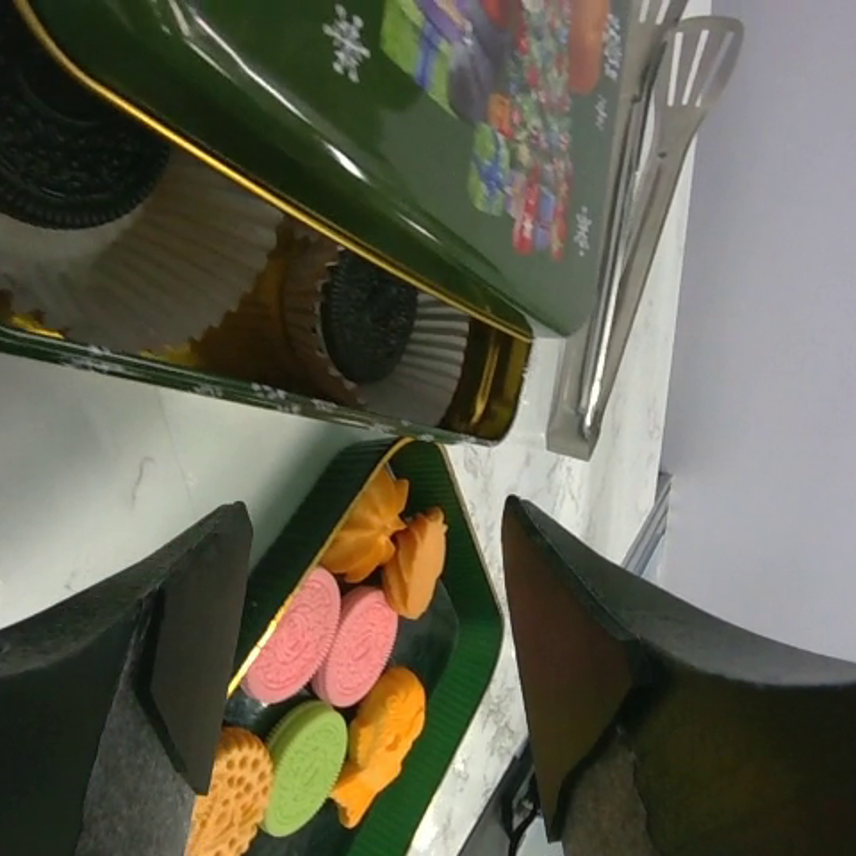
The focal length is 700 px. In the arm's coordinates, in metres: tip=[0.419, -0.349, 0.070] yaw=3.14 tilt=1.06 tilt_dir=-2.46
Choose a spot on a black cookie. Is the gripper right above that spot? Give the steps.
Black cookie: pixel (366, 304)
Where the gripper would land: (186, 463)
Offset right in the image ≈ 0.044 m
Offset up in the image ≈ 0.038 m
Image right, in the arm's axes = (cos(yaw), sin(yaw)) = (cos(3.14), sin(3.14)) = (-1.000, 0.002)
Image up, in the arm's axes = (-sin(yaw), cos(yaw)) = (-0.002, -1.000)
Move = offset right * image right + offset up * image up = 0.044 * (-1.000, 0.002) + 0.038 * (-0.002, -1.000) = (-0.044, -0.038) m
New position = tip + move = (0.419, -0.349) + (-0.044, -0.038) = (0.375, -0.387) m
Distance to move = sqrt((-0.044)^2 + (-0.038)^2) = 0.058 m
Lined up (within 0.02 m)? 0.058 >= 0.02, so no
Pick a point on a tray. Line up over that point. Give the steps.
Tray: pixel (450, 646)
Where the gripper would land: (186, 463)
Offset right in the image ≈ 0.151 m
Offset up in the image ≈ -0.141 m
Image right, in the arm's axes = (cos(yaw), sin(yaw)) = (cos(3.14), sin(3.14)) = (-1.000, 0.002)
Image up, in the arm's axes = (-sin(yaw), cos(yaw)) = (-0.002, -1.000)
Move = offset right * image right + offset up * image up = 0.151 * (-1.000, 0.002) + (-0.141) * (-0.002, -1.000) = (-0.151, 0.141) m
New position = tip + move = (0.419, -0.349) + (-0.151, 0.141) = (0.268, -0.208) m
Distance to move = sqrt((-0.151)^2 + 0.141^2) = 0.207 m
Already lined up (within 0.02 m)? 0.207 >= 0.02, so no
